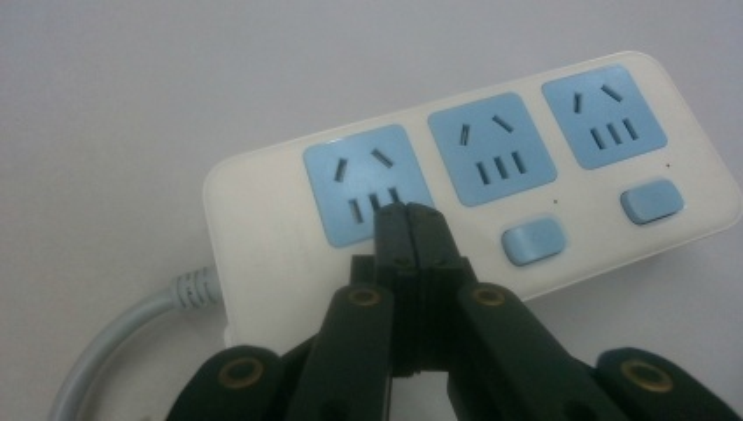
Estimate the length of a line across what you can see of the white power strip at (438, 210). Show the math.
Actual span ≈ 16.4 cm
Edges: (219, 267), (709, 140)
Span in pixels = √((709 - 219)² + (267 - 140)²) = 506 px
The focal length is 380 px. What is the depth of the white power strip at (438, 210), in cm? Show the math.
Depth = focal length · actual span / span in pixels = 380 · 16.4 / 506 = 12.3 cm
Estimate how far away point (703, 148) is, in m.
0.127
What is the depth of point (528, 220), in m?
0.117
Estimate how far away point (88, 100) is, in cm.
15.8
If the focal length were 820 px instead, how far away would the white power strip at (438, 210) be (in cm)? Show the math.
Depth = focal length · actual span / span in pixels = 820 · 16.4 / 506 = 26.6 cm
